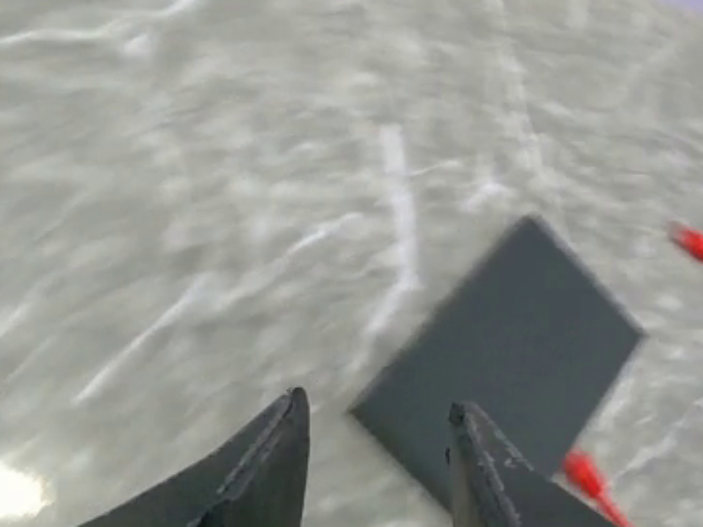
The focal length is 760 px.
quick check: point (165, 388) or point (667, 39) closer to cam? point (165, 388)
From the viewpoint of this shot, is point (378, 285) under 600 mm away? yes
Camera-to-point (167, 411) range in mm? 342
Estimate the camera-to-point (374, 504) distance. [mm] 360
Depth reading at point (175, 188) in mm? 383
